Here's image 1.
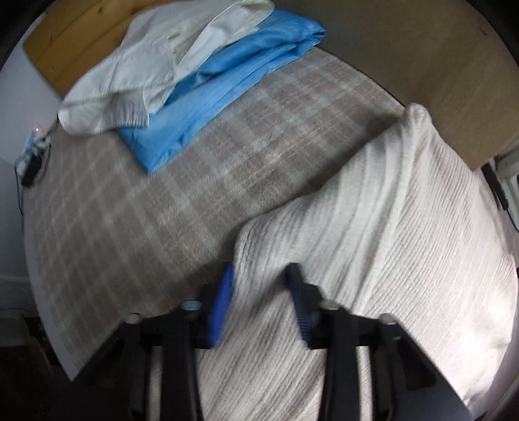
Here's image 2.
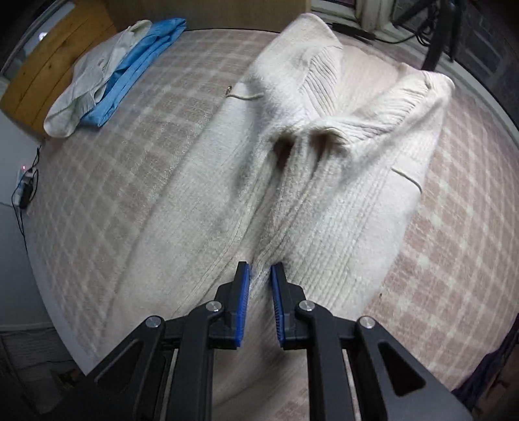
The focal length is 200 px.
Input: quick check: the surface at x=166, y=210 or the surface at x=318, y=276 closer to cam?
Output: I'd say the surface at x=318, y=276.
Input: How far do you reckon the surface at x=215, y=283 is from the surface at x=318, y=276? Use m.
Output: Looks like 0.068m.
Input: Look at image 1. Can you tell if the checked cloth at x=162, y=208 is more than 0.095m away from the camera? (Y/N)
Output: Y
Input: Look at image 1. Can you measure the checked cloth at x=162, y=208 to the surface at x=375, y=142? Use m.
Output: Straight line: 0.162m.
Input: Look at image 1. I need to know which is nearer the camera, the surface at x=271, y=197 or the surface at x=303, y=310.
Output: That's the surface at x=303, y=310.
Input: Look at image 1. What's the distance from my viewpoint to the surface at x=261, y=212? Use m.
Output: It's 0.128m away.
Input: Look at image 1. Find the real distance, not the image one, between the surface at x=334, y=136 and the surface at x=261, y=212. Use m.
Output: Around 0.081m, point to point.
